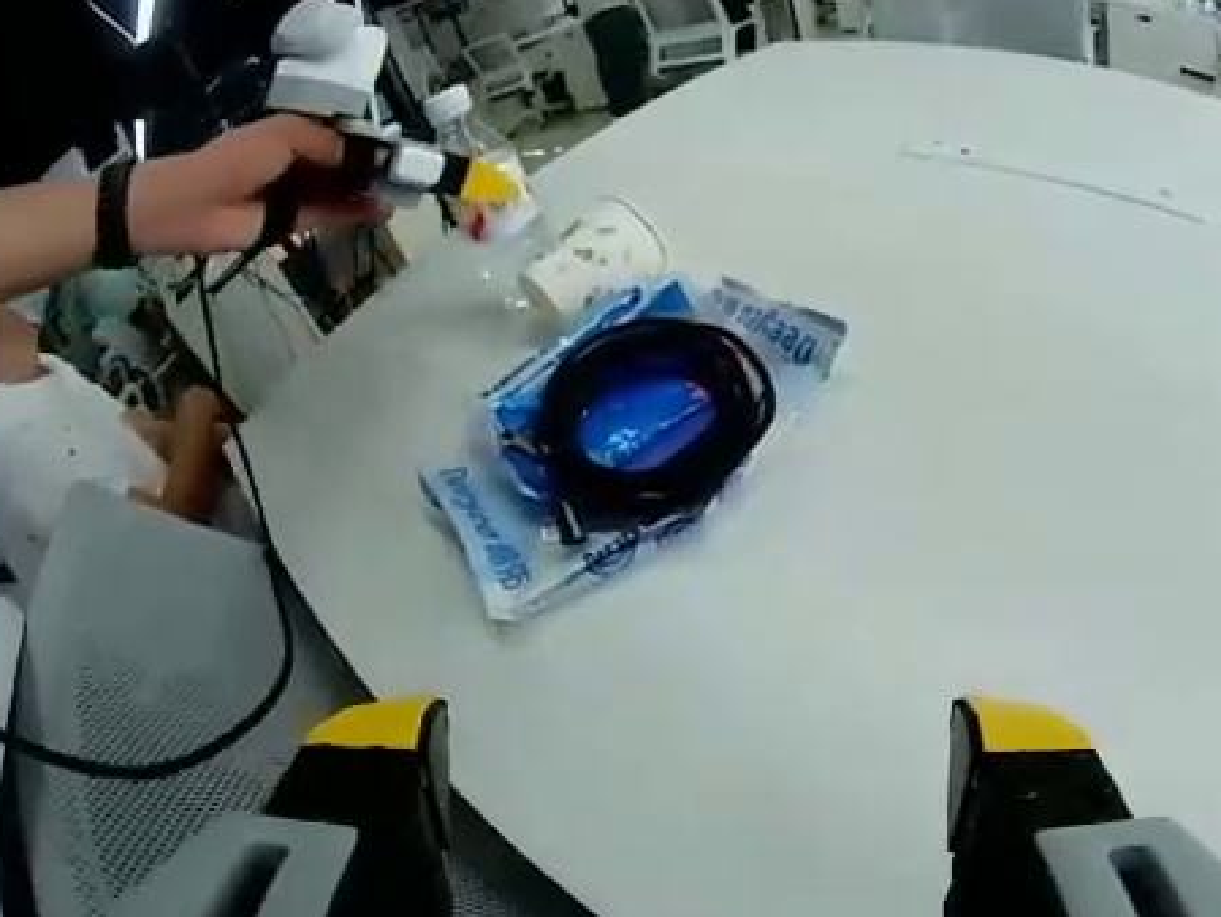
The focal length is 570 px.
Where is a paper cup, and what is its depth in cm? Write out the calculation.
Position in the image: (611, 250)
Edges: (528, 292), (651, 228)
Size in the image = sqrt((651 - 528)^2 + (292 - 228)^2) = 139 px
Actual size ≈ 8.8 cm
Depth = focal length * actual size / size in the image = 570 * 8.8 / 139 = 36.1 cm
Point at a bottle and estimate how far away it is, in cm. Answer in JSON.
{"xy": [514, 237], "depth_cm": 37.7}
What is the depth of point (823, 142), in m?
0.509
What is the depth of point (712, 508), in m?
0.249
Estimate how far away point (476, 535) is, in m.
0.251
